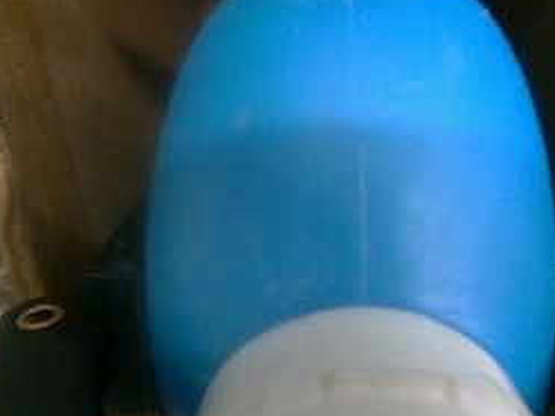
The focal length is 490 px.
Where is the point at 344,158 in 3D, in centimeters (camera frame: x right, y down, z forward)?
(0.9, -0.7, 6.7)

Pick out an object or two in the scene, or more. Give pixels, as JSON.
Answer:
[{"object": "white ribbed cap", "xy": [369, 412]}]

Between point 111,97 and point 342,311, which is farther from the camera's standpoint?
point 111,97

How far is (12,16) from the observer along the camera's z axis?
71 millimetres

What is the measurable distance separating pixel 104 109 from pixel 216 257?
0.161ft

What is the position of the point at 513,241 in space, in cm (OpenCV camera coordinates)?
(3.4, 0.5, 7.1)

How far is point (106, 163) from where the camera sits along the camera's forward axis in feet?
0.314

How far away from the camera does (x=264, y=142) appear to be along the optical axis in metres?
0.069

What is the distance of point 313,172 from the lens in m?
0.068

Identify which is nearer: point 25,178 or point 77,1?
point 25,178

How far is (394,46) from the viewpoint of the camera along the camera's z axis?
0.232 feet

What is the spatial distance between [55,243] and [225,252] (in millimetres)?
25

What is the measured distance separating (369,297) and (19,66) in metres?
0.061

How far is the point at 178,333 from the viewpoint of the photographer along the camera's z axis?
0.236 ft

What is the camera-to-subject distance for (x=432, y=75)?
7.0cm

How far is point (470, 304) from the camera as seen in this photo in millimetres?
68

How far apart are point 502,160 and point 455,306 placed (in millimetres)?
22

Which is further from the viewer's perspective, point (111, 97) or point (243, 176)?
point (111, 97)
